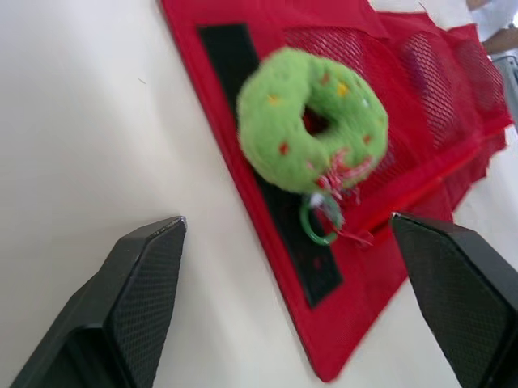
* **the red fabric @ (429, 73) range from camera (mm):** 222
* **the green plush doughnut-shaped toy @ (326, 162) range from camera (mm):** 111
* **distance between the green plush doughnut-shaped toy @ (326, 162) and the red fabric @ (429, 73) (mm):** 164
